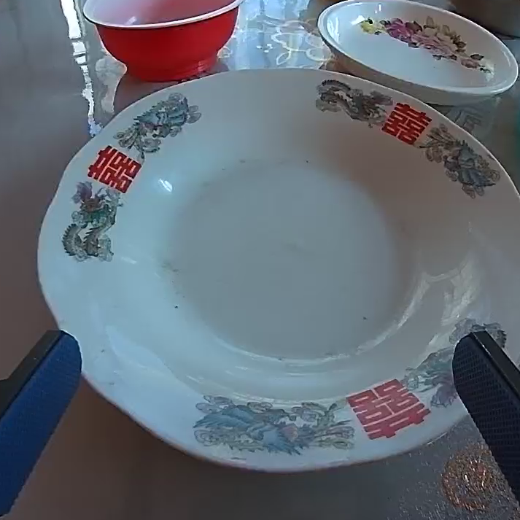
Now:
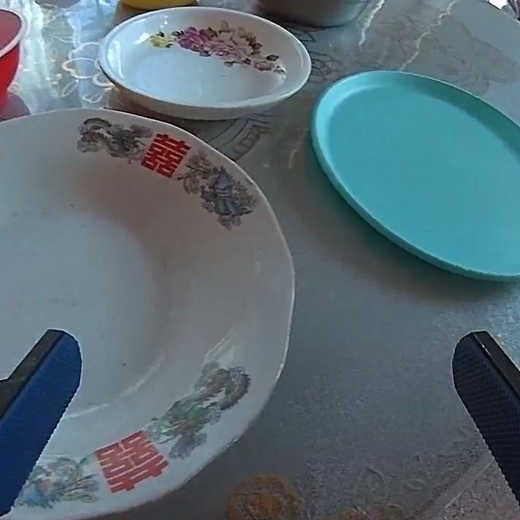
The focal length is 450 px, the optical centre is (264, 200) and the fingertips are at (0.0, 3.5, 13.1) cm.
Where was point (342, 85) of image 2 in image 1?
out of view
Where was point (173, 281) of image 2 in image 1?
[414, 242]
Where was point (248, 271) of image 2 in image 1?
[492, 240]
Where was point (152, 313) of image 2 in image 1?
[392, 271]
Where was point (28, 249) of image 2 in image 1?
[258, 195]
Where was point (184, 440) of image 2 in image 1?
[445, 389]
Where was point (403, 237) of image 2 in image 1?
out of view
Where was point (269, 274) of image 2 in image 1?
[514, 244]
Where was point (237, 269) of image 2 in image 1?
[481, 236]
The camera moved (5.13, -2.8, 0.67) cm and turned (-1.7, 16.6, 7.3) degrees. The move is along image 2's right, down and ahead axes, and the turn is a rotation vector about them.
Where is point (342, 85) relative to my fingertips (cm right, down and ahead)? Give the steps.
In image 1: out of view, so can't triangulate
Estimated depth ~ 32.7 cm
Right of the camera ~ 5.9 cm
Down from the camera ~ -8.7 cm
Offset = (right, down, depth) - fingertips = (5.9, -8.7, 32.7) - (0.0, 3.5, 13.1) = (5.9, -12.2, 19.6) cm
Would closing now pinch that exact spot? no
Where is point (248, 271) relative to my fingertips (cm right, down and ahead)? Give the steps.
In image 1: (492, 240)
Lens distortion: too large to triangulate
Estimated depth ~ 18.5 cm
Right of the camera = (x - centre x) * depth / focal length = (248 - 264) * 18.5 / 450 = -0.7 cm
Down from the camera = (y - centre y) * depth / focal length = (271 - 200) * 18.5 / 450 = 2.9 cm
Offset = (right, down, depth) - fingertips = (-0.7, 2.9, 18.5) - (0.0, 3.5, 13.1) = (-0.7, -0.6, 5.4) cm
Would closing now pinch that exact spot? no
